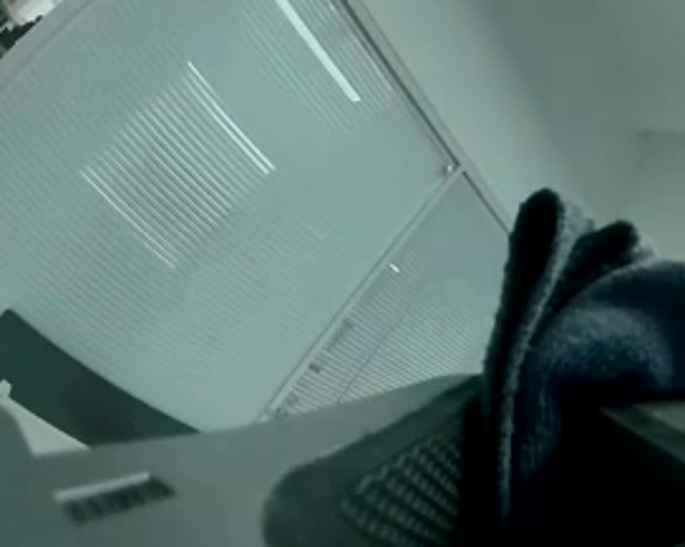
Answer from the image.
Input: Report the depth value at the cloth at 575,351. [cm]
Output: About 7.6 centimeters from the camera.
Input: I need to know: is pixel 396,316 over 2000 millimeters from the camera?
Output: No.
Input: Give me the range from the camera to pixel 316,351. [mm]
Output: Approximately 1511 millimeters.
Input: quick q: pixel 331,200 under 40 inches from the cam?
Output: No.
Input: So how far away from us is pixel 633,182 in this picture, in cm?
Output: 193.0 centimeters from the camera.
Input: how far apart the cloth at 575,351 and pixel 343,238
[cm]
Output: Estimated: 136.9 centimeters.
